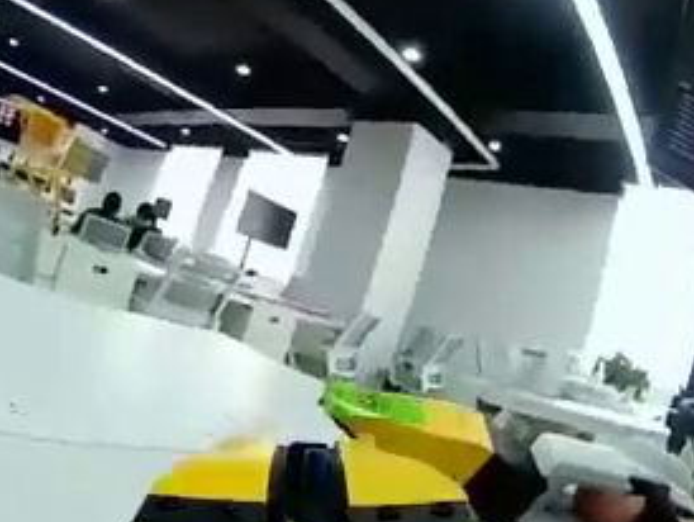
farther target (the spot at <482, 239>, the spot at <421, 203>):
spot at <482, 239>
the spot at <143, 462> z-depth (metres):
0.36
closer one (the spot at <110, 138>, the spot at <639, 77>):
spot at <639, 77>
distance from camera to the spot at <403, 168> (metres):
4.55
range to the spot at <41, 8> (metres):
4.05
estimated 3D distance, the spot at <421, 203> to the spot at <41, 8> (metres):
4.09
